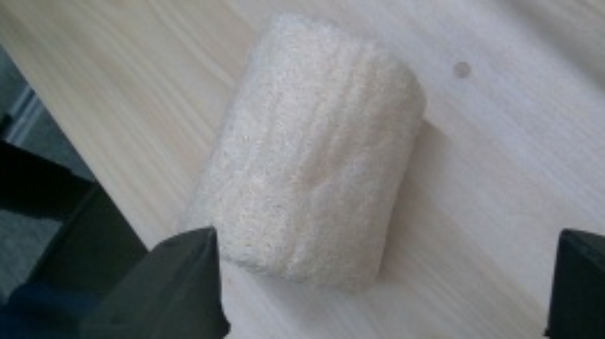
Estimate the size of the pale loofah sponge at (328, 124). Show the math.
Actual size ≈ 7.2 cm
Edge pixels: (270, 272), (362, 41)
Apparent size = √((362 - 270)² + (272 - 41)²) = 249 px
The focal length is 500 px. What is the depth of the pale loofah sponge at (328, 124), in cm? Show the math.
Depth = focal length · actual size / apparent size = 500 · 7.2 / 249 = 14.5 cm
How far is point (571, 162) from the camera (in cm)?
16.8
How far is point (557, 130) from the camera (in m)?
0.17
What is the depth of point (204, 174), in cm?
15.7
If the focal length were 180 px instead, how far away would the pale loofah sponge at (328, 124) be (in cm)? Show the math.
Depth = focal length · actual size / apparent size = 180 · 7.2 / 249 = 5.2 cm
